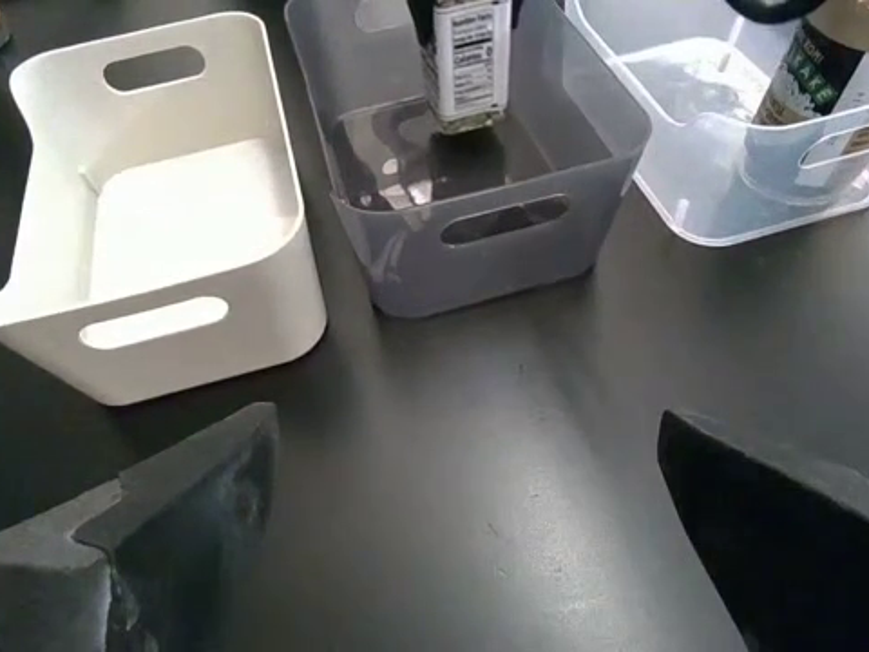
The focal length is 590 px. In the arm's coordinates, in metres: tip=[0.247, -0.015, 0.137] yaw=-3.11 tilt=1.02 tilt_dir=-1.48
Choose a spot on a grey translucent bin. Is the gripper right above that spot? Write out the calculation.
Grey translucent bin: at (457, 172)
Where the gripper would land: (485, 616)
Offset right in the picture ≈ -0.001 m
Offset up in the picture ≈ 0.244 m
Picture right, in the arm's axes = (cos(yaw), sin(yaw)) = (cos(-3.11), sin(-3.11)) = (-1.000, -0.032)
Picture up, in the arm's axes = (-sin(yaw), cos(yaw)) = (0.032, -1.000)
Move = offset right * picture right + offset up * picture up = -0.001 * (-1.000, -0.032) + 0.244 * (0.032, -1.000) = (0.009, -0.244) m
New position = tip + move = (0.247, -0.015) + (0.009, -0.244) = (0.256, -0.259) m
Distance to move = sqrt(0.009^2 + (-0.244)^2) = 0.244 m
Lined up (within 0.02 m)? 0.244 >= 0.02, so no
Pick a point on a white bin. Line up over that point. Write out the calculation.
White bin: at (160, 209)
Where the gripper would land: (485, 616)
Offset right in the picture ≈ -0.183 m
Offset up in the picture ≈ 0.229 m
Picture right, in the arm's axes = (cos(yaw), sin(yaw)) = (cos(-3.11), sin(-3.11)) = (-1.000, -0.032)
Picture up, in the arm's axes = (-sin(yaw), cos(yaw)) = (0.032, -1.000)
Move = offset right * picture right + offset up * picture up = -0.183 * (-1.000, -0.032) + 0.229 * (0.032, -1.000) = (0.190, -0.223) m
New position = tip + move = (0.247, -0.015) + (0.190, -0.223) = (0.437, -0.238) m
Distance to move = sqrt(0.190^2 + (-0.223)^2) = 0.293 m
Lined up already (within 0.02 m)? 0.293 >= 0.02, so no
